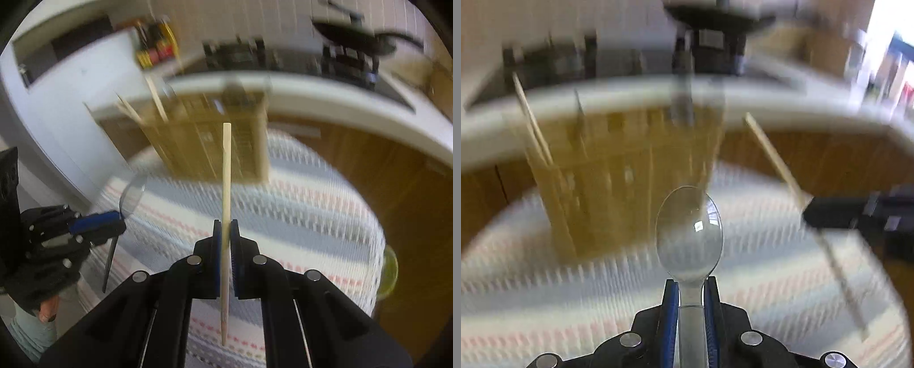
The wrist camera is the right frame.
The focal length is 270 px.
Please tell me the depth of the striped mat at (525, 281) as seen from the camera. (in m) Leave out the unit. 0.242
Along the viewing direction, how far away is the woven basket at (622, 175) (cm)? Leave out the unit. 22.5
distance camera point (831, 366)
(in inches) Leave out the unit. 2.2
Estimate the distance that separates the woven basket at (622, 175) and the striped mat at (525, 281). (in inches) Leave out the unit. 6.4
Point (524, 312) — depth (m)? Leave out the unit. 0.215
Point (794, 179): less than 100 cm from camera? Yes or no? yes
